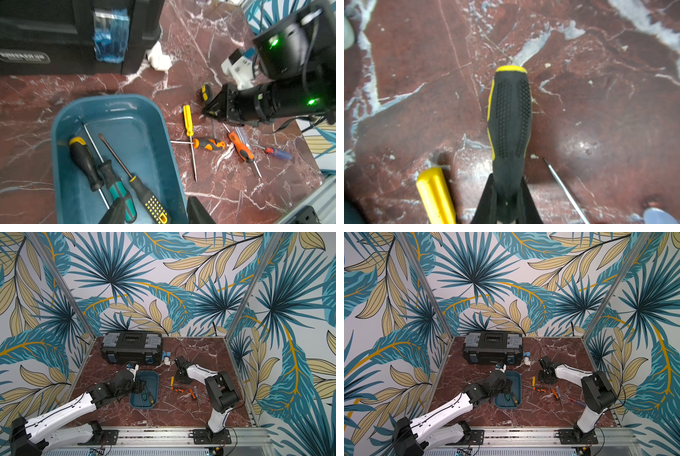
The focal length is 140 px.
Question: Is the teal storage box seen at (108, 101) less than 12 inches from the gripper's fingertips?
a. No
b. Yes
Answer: b.

